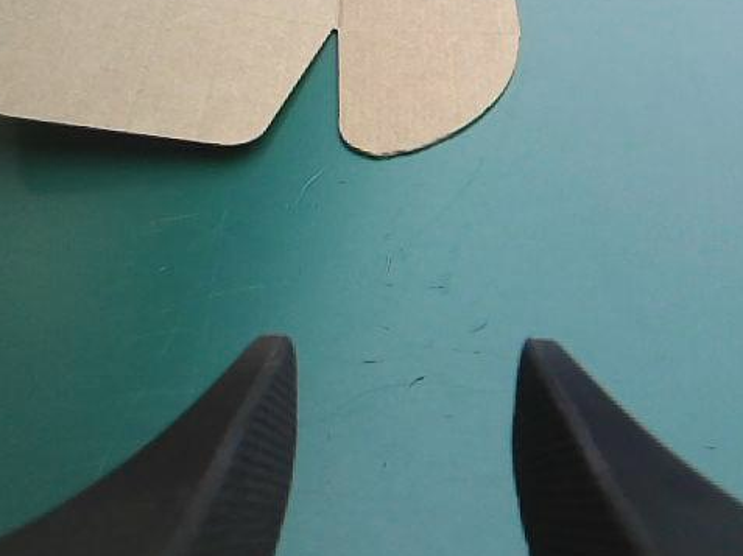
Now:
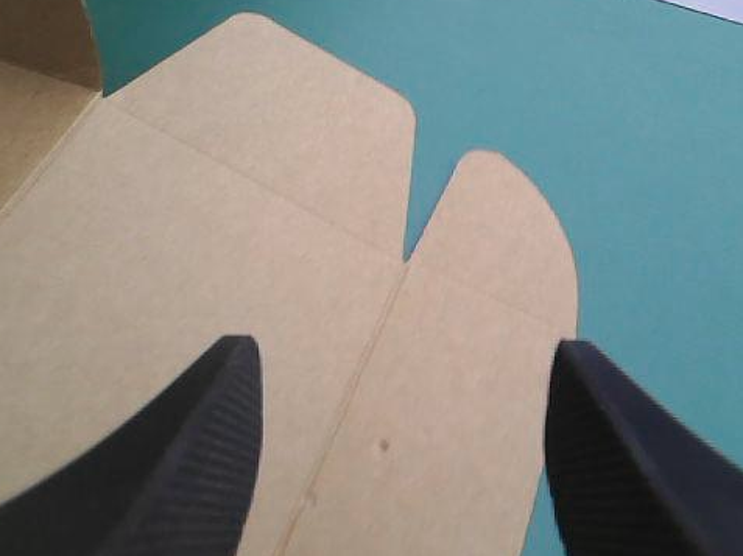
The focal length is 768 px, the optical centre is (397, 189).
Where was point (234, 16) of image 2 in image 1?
out of view
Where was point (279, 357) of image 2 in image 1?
[417, 3]
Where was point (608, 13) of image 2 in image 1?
out of view
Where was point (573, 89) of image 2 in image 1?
out of view
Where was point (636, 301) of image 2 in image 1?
out of view
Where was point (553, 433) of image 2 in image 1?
on the gripper
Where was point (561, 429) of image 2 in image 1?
on the gripper
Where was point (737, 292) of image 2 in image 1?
out of view
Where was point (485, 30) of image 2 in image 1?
out of view
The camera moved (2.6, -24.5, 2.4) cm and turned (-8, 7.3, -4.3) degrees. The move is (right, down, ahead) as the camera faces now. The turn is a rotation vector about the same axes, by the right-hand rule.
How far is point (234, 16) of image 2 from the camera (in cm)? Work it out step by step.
Same point in image 1: out of view, so can't triangulate
Depth by eye ≈ 50.1 cm
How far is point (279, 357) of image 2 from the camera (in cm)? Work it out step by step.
Same point in image 1: (417, 3)
Lens distortion: small
With the camera's turn undone = (417, 3) rotated by (8, -7.3, 4.3) degrees = (336, -118)
Disparity in y = -118 − 357 = -475 px
Pixels from centre = -118 − 189 = -307 px
Depth = (focal length × move down − pixels from centre × move ahead) / disparity = (768 × (-24.5) − (-307) × 2.4) / (-475) = (-18816 − (-736.8)) / (-475) = -18079.2 / (-475) = 38.1 cm
